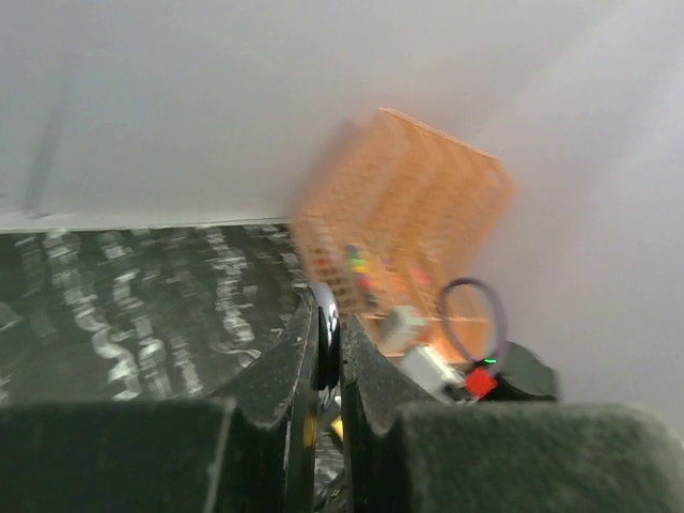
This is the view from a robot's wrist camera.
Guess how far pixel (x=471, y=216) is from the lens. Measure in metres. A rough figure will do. 0.94 metres
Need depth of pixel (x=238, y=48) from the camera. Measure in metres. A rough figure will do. 0.50 metres
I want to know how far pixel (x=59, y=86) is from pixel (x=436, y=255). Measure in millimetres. 743 millimetres
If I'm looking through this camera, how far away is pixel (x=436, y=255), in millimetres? 986 millimetres
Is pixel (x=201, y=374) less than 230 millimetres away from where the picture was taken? no
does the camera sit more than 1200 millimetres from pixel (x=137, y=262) no
